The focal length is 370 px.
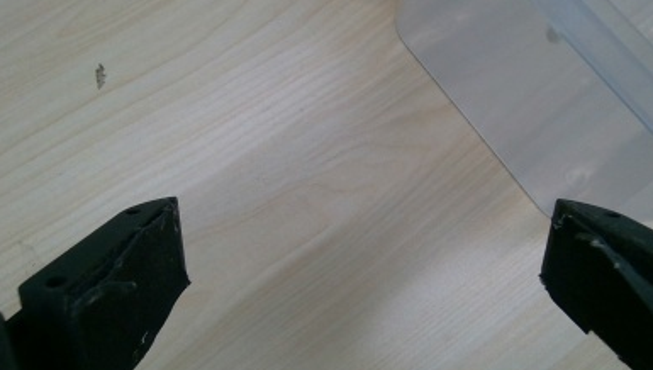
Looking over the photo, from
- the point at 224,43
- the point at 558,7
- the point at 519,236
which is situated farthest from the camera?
the point at 224,43

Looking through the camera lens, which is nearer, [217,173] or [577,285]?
[577,285]

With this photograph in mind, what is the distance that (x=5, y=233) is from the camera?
0.201 meters

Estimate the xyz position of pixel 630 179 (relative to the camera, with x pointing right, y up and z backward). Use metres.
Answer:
(0.140, 0.003, -0.168)

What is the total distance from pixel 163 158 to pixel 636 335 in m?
0.212

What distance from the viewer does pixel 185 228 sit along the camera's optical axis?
7.91 inches

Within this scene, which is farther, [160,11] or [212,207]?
[160,11]

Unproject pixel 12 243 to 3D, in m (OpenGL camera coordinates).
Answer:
(-0.171, -0.032, -0.200)

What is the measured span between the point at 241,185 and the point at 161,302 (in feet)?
0.422

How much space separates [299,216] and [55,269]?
143 millimetres

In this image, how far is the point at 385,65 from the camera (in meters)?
0.222

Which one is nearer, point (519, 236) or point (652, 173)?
point (652, 173)

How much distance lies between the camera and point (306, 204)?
8.01 inches

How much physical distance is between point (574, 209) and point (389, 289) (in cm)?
12.7

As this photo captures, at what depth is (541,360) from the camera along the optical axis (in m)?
0.185

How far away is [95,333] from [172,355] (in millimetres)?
145

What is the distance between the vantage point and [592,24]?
0.114 m

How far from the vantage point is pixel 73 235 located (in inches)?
7.90

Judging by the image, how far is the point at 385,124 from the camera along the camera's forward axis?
0.214m

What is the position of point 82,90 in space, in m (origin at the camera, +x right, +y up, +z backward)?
(-0.145, 0.056, -0.220)

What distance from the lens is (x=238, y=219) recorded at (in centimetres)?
20.2

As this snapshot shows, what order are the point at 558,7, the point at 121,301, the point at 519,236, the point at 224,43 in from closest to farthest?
the point at 121,301 < the point at 558,7 < the point at 519,236 < the point at 224,43

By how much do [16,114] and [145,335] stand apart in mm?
215
